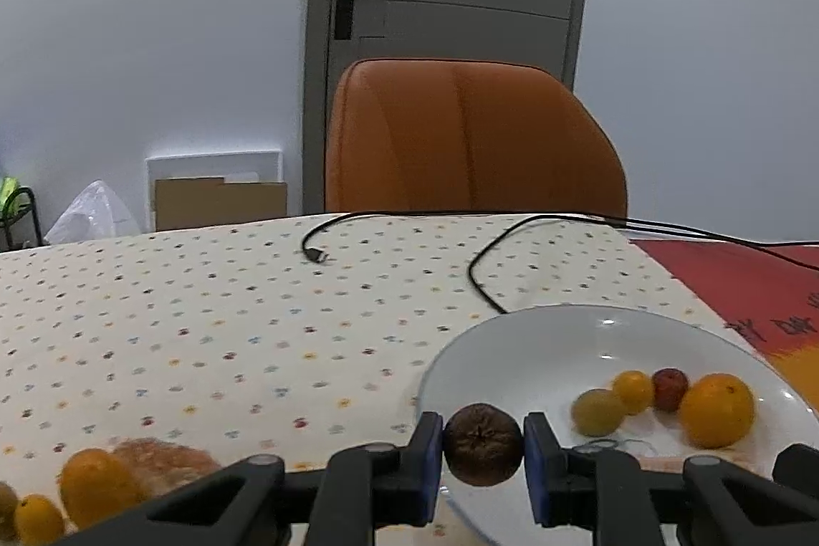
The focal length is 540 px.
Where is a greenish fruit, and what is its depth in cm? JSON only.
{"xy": [595, 410], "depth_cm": 26.4}
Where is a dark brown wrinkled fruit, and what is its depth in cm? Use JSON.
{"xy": [483, 443], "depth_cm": 13.6}
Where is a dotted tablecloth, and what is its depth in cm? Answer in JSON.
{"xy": [169, 321], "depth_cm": 33.1}
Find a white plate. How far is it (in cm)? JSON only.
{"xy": [527, 351], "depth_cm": 30.0}
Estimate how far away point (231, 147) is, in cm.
151.7
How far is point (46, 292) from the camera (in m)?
0.341
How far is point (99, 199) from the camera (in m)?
1.272
